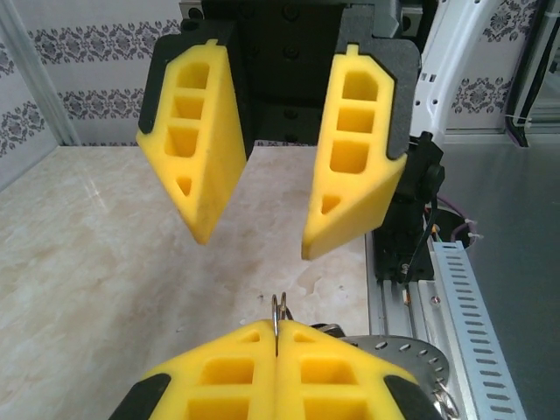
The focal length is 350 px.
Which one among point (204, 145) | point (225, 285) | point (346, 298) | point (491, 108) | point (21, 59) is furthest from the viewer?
point (21, 59)

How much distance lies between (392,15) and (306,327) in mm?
105

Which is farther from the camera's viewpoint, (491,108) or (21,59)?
(21,59)

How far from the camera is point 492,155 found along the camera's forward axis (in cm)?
62.6

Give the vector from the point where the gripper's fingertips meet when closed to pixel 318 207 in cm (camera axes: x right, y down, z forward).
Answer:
(1.1, -3.6, 0.3)

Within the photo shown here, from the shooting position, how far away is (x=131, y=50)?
72.2 cm

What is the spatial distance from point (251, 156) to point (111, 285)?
14.31 inches

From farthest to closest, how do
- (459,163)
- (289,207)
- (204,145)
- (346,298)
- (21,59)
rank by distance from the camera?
(21,59) → (459,163) → (289,207) → (346,298) → (204,145)

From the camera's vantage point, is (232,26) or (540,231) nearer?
(232,26)

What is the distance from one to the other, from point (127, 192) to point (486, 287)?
59.1 cm

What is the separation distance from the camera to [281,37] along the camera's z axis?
0.13 meters

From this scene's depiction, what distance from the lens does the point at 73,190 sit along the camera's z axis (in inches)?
26.11

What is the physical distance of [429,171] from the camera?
39.0cm

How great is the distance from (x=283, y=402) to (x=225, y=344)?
0.02 metres

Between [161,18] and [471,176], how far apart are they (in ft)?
2.13

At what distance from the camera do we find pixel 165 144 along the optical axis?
108mm

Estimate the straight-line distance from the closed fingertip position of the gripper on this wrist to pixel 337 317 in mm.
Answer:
321

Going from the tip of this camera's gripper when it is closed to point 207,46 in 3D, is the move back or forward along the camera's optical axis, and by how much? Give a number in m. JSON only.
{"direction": "forward", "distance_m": 0.023}

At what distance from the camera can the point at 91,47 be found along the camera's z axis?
28.87 inches

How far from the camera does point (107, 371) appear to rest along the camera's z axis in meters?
0.37

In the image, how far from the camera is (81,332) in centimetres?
40.9

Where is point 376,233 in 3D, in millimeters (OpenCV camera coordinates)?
(142, 28, 478)

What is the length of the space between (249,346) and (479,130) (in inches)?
30.17

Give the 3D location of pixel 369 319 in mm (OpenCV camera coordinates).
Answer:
(109, 122, 391)

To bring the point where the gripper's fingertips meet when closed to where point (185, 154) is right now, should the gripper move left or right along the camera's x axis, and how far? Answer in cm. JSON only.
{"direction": "left", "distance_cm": 3.1}

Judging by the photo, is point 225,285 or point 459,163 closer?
point 225,285

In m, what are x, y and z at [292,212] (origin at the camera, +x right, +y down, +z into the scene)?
(0.029, -0.001, 0.550)
